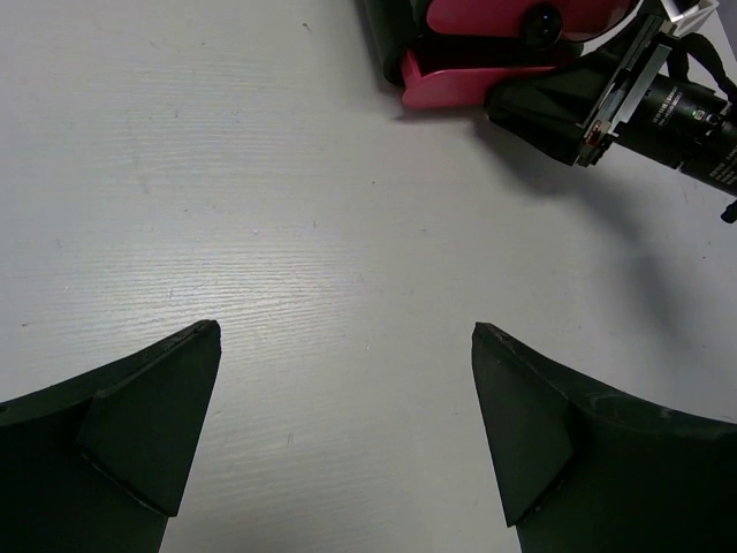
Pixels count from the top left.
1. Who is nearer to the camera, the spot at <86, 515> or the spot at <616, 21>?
The spot at <86, 515>.
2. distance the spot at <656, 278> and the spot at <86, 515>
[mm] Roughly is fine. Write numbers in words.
Four hundred ninety-nine millimetres.
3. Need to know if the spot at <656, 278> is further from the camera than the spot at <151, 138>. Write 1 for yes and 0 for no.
1
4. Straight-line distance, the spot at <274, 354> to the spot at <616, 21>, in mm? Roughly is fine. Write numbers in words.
Three hundred seventy-four millimetres.
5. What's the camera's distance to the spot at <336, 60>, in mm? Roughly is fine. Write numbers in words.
Three hundred eighty-two millimetres.
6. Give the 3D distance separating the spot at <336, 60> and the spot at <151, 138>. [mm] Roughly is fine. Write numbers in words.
One hundred sixty-eight millimetres.
